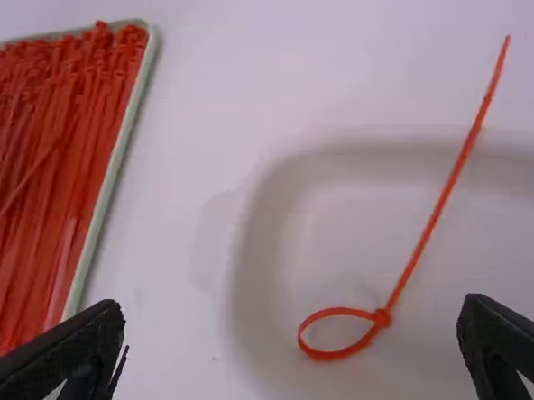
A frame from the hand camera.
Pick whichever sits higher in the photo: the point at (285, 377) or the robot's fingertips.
the robot's fingertips
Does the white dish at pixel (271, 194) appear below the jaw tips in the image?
no
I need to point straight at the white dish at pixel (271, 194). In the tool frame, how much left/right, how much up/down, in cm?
left 1.2 cm, down 2.4 cm
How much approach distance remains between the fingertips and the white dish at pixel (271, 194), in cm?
approximately 12.1 cm
